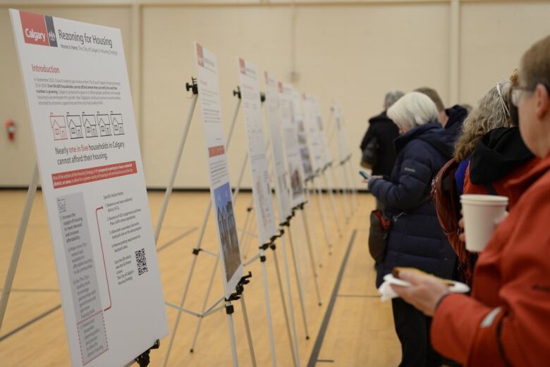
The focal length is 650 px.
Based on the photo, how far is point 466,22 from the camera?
1102 centimetres

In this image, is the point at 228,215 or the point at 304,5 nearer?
the point at 228,215

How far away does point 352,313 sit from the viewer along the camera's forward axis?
4.71 meters

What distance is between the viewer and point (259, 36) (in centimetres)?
1164

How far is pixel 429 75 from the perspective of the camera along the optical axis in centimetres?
1125

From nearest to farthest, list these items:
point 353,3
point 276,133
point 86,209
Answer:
point 86,209, point 276,133, point 353,3

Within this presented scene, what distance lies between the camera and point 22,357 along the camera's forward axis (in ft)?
12.3

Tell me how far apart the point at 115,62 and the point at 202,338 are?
244 centimetres

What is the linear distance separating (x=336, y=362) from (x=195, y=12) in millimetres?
9144

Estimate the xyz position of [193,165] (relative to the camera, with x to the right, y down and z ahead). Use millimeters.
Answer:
(-1497, -337, 11961)

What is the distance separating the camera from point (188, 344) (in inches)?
158

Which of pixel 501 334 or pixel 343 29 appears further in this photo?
pixel 343 29

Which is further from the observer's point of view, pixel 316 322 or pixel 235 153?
pixel 235 153

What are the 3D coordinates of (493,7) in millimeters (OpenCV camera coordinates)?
(3657, -2954, 10906)

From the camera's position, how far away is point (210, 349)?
3.94 meters

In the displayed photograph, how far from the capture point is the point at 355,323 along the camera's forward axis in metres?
4.48

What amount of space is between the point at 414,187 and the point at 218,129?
0.96 meters

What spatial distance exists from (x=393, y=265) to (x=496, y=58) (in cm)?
889

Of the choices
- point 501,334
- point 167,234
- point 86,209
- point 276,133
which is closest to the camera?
point 501,334

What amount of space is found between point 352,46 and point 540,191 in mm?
10689

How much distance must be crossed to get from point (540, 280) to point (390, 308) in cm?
386

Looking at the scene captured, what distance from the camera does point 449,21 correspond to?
36.4ft

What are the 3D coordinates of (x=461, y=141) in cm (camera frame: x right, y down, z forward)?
(62, -14, 217)
